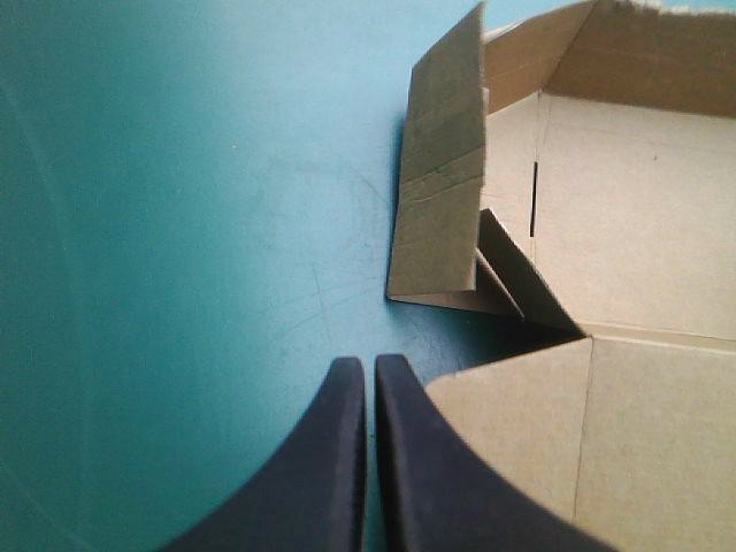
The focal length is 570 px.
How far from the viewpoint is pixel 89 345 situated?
1.202 ft

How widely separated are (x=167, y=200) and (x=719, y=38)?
1.307 ft

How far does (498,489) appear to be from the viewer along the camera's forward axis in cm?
7.1

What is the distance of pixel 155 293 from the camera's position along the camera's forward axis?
383 mm

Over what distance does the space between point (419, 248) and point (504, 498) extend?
0.991 feet

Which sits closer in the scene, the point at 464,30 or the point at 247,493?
the point at 247,493

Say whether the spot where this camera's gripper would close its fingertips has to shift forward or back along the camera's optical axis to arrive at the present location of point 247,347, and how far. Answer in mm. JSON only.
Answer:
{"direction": "forward", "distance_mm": 260}

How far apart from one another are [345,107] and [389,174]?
2.61 inches

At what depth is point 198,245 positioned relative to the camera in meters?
0.40

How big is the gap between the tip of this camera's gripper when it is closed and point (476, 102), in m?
0.24

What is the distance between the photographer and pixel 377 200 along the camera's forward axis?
0.43 m

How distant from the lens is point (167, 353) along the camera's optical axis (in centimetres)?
37.1

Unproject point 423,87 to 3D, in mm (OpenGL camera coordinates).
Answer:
(42, 111, -394)

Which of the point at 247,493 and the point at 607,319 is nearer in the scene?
the point at 247,493

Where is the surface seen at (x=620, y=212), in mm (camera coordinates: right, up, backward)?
(198, 27, -442)

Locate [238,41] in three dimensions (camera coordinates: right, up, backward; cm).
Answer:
(-10.0, 16.6, -46.0)

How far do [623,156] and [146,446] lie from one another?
0.41 metres

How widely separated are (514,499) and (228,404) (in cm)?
32.3

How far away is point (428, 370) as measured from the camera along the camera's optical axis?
1.284ft

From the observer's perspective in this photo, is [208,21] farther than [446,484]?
Yes

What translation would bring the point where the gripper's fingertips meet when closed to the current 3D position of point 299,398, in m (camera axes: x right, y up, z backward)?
(-0.043, -0.068, -0.253)

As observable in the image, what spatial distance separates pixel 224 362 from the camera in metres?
0.37

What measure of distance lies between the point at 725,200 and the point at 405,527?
0.49 m

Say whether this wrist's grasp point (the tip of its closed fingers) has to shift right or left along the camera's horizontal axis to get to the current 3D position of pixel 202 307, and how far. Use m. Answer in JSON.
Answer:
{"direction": "left", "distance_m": 0.110}

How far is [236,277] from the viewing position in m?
0.40
